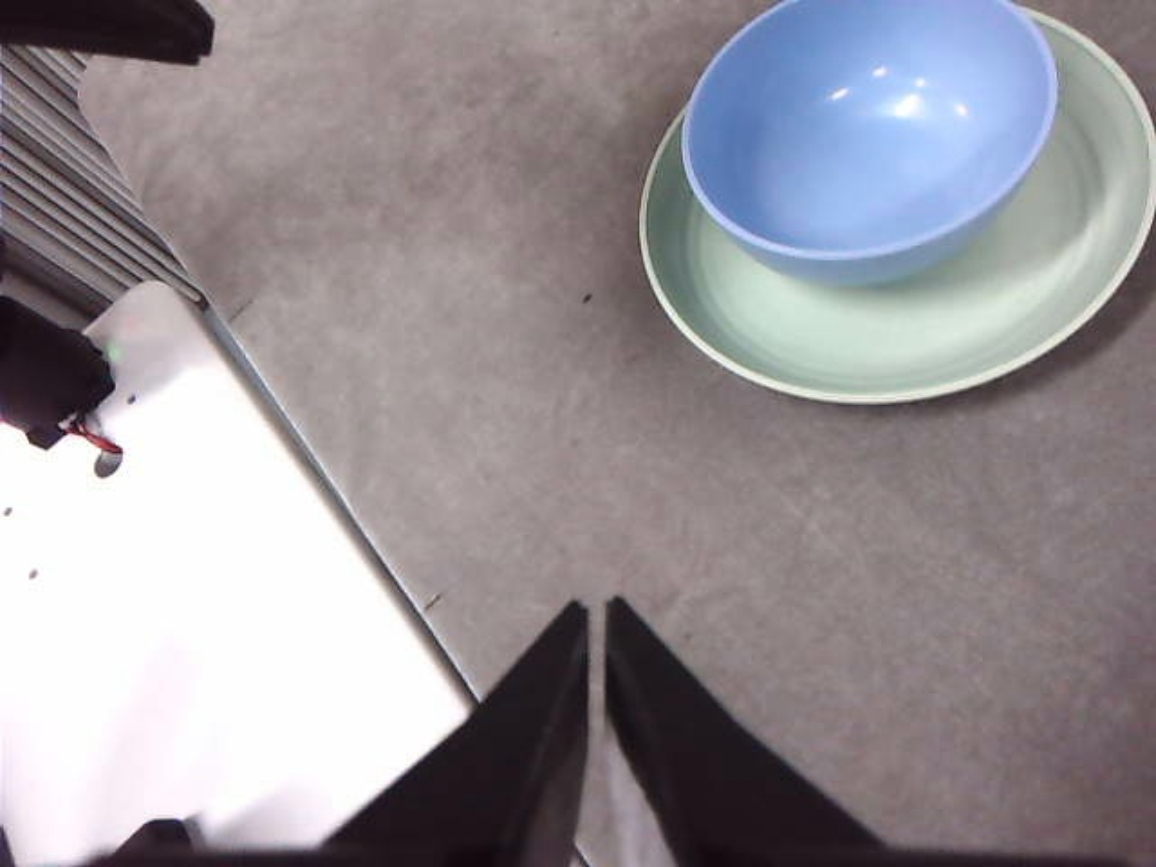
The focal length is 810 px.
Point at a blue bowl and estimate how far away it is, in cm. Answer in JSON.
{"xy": [860, 134], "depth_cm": 36.3}
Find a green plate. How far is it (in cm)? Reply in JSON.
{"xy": [969, 320], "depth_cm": 32.1}
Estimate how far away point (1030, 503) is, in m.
0.294
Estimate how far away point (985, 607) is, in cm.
28.7
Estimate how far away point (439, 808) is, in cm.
7.1
